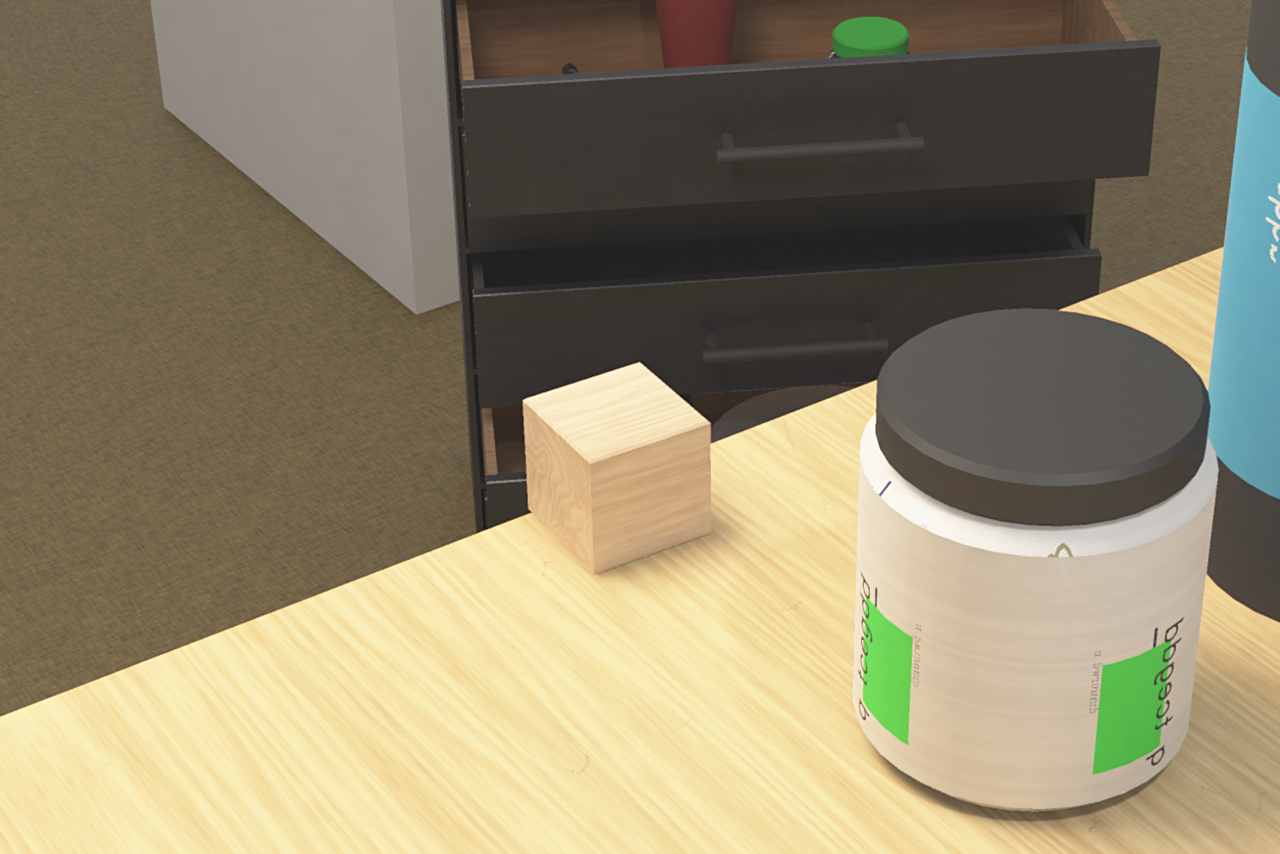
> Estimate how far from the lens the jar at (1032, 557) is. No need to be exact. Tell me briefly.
63 cm, roughly.
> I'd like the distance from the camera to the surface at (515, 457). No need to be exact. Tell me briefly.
Approximately 228 cm.
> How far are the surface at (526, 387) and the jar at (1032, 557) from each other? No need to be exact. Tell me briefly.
Around 151 cm.
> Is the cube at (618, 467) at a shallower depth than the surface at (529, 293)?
yes
